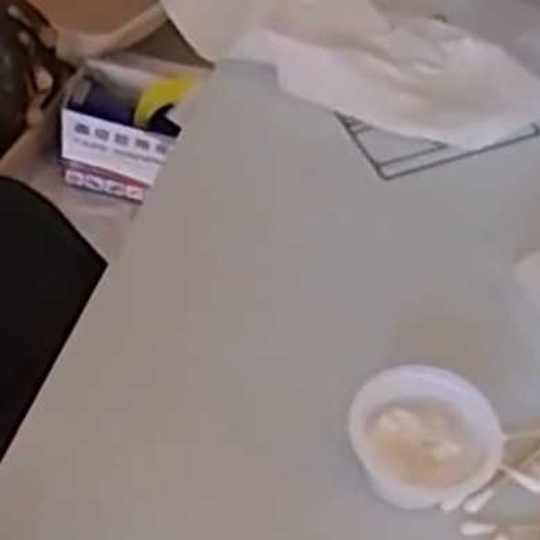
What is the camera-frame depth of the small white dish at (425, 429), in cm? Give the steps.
Edges: (349, 437), (505, 437)
True size parallel to the image plane ≈ 5.8 cm
Apparent size = 505 - 349 = 156 px
Focal length ≈ 1110 px
Depth = focal length * true size / apparent size = 1110 * 5.8 / 156 = 41.3 cm
